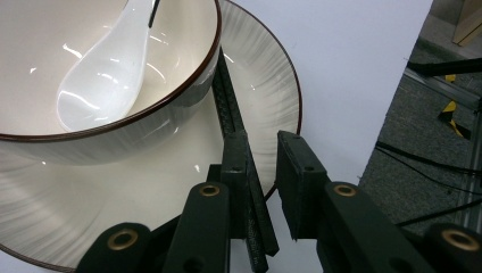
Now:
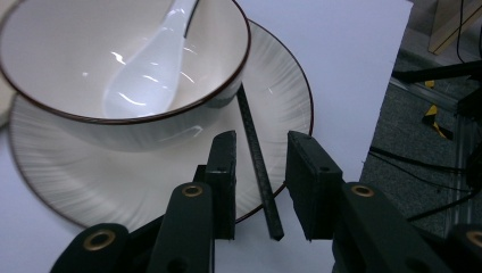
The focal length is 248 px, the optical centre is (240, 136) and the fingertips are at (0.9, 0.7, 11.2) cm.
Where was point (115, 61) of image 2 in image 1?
[70, 54]
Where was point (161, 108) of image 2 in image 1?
[123, 109]
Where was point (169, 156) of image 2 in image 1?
[135, 164]
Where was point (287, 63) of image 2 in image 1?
[278, 57]
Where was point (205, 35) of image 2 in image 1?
[175, 19]
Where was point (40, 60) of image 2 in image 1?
out of view
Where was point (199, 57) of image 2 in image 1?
[170, 47]
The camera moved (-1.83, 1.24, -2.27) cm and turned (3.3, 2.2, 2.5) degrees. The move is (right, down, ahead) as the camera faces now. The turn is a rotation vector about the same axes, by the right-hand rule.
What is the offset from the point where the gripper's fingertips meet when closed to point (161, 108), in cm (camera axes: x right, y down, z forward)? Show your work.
Same point in image 1: (123, 109)
Lens distortion: small
Without the rotation = (123, 109) rotated by (-3.3, -2.2, -2.5) degrees = (111, 128)
Disparity in x = 111 - 161 = -50 px
Pixels from centre = 111 - 240 = -129 px
Depth = (focal length · move right - pixels from centre · move ahead) / disparity = (248 · (-1.83) - (-129) · (-2.27)) / (-50) = (-453.84 - 292.83) / (-50) = -746.67 / (-50) = 14.9 cm
Right of the camera = (x - centre x) · depth / focal length = (161 - 240) · 14.9 / 248 = -4.7 cm
Down from the camera = (y - centre y) · depth / focal length = (108 - 136) · 14.9 / 248 = -1.7 cm
Offset = (right, down, depth) - fingertips = (-4.7, -1.7, 14.9) - (0.9, 0.7, 11.2) = (-5.6, -2.4, 3.7) cm
Between the fingers? no
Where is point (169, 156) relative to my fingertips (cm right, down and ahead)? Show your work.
Same point in image 1: (135, 164)
Lens distortion: small
Without the rotation = (135, 164) rotated by (-3.3, -2.2, -2.5) degrees = (124, 184)
Disparity in x = 124 - 169 = -45 px
Pixels from centre = 124 - 240 = -116 px
Depth = (focal length · move right - pixels from centre · move ahead) / disparity = (248 · (-1.83) - (-116) · (-2.27)) / (-45) = (-453.84 - 263.32) / (-45) = -717.16 / (-45) = 15.9 cm
Right of the camera = (x - centre x) · depth / focal length = (169 - 240) · 15.9 / 248 = -4.6 cm
Down from the camera = (y - centre y) · depth / focal length = (156 - 136) · 15.9 / 248 = 1.3 cm
Offset = (right, down, depth) - fingertips = (-4.6, 1.3, 15.9) - (0.9, 0.7, 11.2) = (-5.5, 0.6, 4.7) cm
Between the fingers? no
